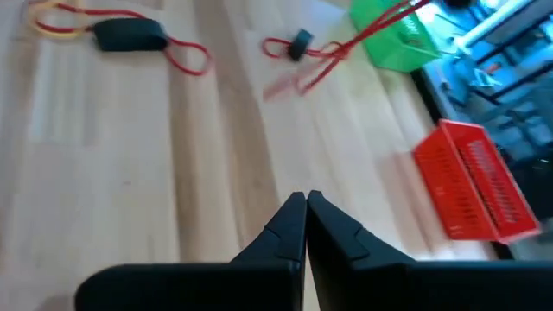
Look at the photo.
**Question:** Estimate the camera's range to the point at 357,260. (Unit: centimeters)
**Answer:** Approximately 5.8 centimeters

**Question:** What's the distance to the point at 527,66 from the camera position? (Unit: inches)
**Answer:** Approximately 119.9 inches

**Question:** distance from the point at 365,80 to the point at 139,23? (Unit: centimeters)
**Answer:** Approximately 29.8 centimeters

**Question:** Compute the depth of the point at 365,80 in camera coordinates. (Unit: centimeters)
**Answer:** Approximately 40.9 centimeters

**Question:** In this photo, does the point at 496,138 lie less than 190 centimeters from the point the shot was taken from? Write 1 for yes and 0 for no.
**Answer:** 0

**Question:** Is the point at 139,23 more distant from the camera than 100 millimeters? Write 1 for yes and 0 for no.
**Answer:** 1

